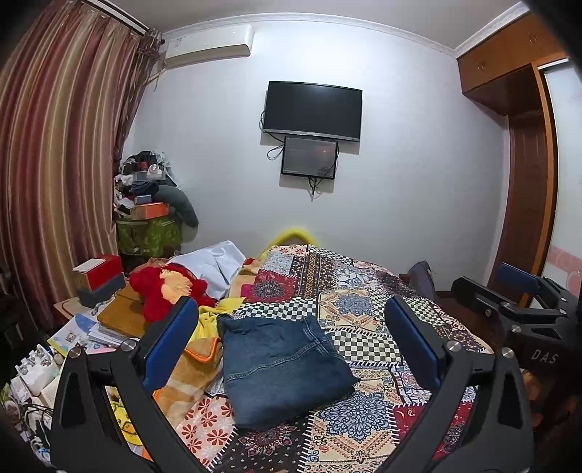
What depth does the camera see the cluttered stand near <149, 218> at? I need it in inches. 52.4 inches.
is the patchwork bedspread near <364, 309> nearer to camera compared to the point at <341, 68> Yes.
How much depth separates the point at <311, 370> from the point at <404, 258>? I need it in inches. 56.5 inches.
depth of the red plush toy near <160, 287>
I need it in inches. 24.5 inches.
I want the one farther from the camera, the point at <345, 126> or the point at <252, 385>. The point at <345, 126>.
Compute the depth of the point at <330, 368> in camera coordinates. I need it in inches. 13.5 inches.
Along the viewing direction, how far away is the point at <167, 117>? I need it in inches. 63.7 inches.
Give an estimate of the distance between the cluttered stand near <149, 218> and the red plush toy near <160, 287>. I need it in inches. 37.3 inches.
